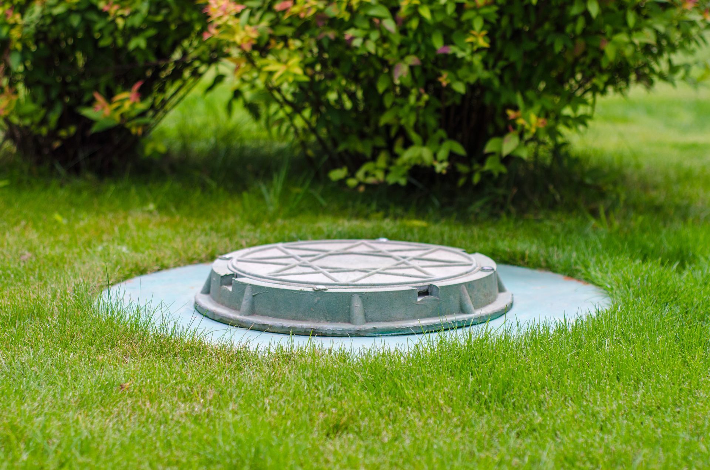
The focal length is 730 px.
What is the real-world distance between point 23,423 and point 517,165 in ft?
11.5

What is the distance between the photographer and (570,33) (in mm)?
4191

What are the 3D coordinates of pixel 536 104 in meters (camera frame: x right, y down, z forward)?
(0.98, -0.71, 3.94)

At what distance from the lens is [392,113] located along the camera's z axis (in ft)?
13.5

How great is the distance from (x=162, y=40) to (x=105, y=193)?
1.10 m

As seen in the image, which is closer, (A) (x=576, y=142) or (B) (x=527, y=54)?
(B) (x=527, y=54)

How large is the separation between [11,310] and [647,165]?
542 cm

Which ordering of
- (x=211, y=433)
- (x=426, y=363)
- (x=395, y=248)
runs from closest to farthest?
1. (x=211, y=433)
2. (x=426, y=363)
3. (x=395, y=248)

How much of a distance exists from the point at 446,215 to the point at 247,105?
1489 mm

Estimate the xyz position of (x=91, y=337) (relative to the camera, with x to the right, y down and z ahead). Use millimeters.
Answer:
(-868, 337, 2404)

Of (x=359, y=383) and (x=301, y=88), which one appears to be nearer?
(x=359, y=383)

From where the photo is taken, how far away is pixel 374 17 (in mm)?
3744

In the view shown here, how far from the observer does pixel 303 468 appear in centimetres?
167

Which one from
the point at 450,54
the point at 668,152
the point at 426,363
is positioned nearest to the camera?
the point at 426,363

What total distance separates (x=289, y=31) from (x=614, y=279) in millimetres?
2151

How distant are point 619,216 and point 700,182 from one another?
5.34ft

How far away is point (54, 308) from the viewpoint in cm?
264

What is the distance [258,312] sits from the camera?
2.57m

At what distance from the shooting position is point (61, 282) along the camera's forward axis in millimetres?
2992

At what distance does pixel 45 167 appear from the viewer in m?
5.09

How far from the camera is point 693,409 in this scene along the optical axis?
6.44 ft

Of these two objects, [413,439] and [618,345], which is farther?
[618,345]

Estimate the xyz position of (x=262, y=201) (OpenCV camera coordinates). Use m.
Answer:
(-0.59, -0.21, 4.62)
